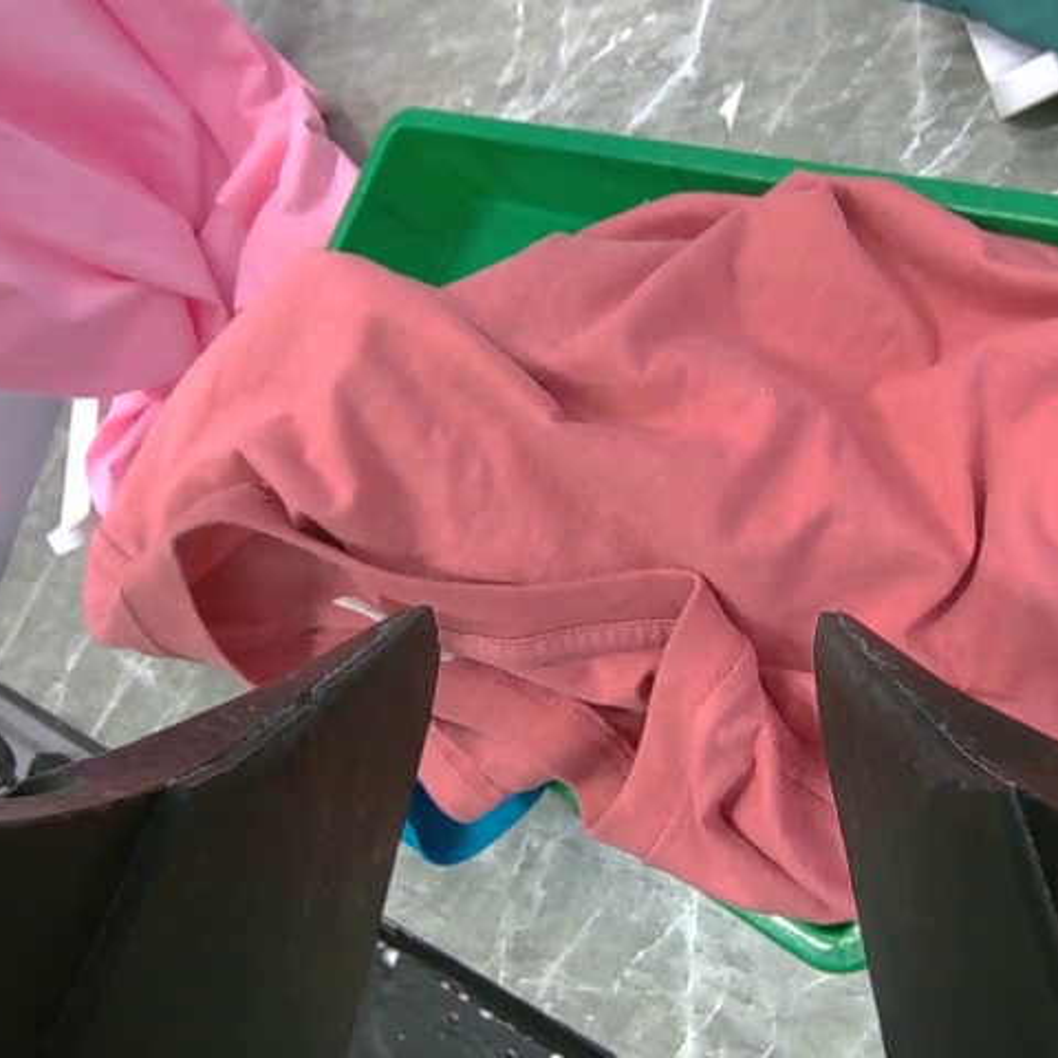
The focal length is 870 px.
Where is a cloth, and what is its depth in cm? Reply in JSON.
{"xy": [710, 419], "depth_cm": 25.7}
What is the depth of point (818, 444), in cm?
25.6
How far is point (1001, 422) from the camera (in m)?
0.253
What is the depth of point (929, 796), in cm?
8.7
